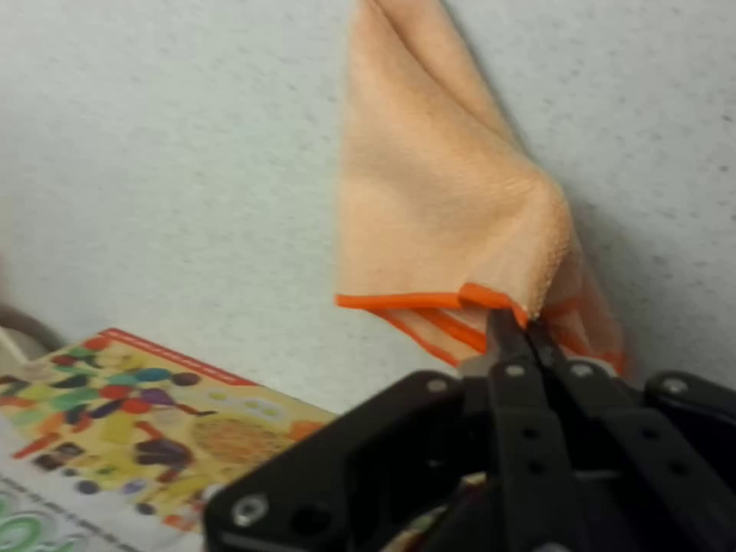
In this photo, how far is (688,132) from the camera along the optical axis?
0.199m

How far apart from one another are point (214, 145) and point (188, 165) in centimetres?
2.2

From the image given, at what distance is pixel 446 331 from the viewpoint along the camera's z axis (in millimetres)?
234

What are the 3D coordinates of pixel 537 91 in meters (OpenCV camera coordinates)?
(0.068, -0.073, 0.220)

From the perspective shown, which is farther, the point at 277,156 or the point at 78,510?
the point at 277,156

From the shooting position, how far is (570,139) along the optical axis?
0.219 metres

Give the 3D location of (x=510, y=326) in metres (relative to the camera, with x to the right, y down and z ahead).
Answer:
(0.039, 0.014, 0.151)

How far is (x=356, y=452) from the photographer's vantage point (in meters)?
0.100

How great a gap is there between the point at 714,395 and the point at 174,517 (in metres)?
0.208

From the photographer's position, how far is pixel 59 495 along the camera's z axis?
0.801 ft

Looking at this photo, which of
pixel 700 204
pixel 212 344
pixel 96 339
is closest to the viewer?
pixel 700 204

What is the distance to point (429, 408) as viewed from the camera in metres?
0.112

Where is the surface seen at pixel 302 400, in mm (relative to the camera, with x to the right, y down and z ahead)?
(-37, 71, 325)

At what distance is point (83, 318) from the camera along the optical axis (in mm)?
398

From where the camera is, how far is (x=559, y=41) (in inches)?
8.30

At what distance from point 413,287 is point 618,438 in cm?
13.5

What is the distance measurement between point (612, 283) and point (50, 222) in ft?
1.142

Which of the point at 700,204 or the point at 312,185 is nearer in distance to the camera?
the point at 700,204

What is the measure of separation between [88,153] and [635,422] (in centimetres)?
34.4

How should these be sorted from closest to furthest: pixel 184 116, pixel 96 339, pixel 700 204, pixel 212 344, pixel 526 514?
1. pixel 526 514
2. pixel 700 204
3. pixel 184 116
4. pixel 212 344
5. pixel 96 339

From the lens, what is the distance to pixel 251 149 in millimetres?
292

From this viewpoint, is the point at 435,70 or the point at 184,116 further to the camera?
the point at 184,116

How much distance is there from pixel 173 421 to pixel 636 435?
25.3 cm
